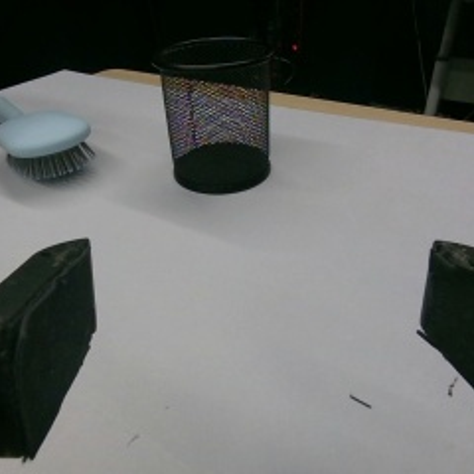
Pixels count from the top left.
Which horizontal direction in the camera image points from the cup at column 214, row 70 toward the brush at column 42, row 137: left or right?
left

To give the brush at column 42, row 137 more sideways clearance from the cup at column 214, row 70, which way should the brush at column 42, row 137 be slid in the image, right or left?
left

